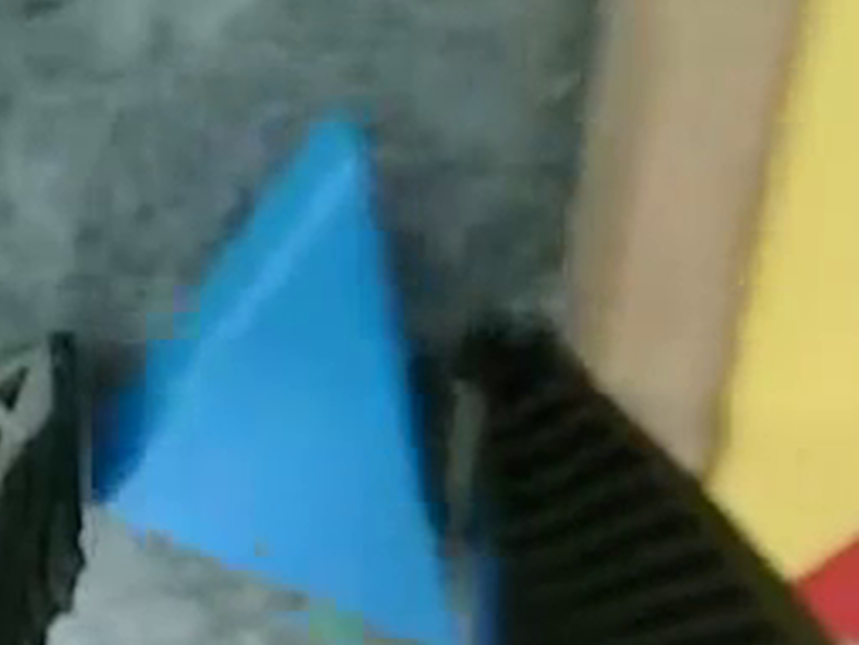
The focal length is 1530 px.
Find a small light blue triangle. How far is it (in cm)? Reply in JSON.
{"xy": [290, 398], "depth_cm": 11.0}
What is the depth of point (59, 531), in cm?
11.2
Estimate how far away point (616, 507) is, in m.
0.100
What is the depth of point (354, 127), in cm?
10.7
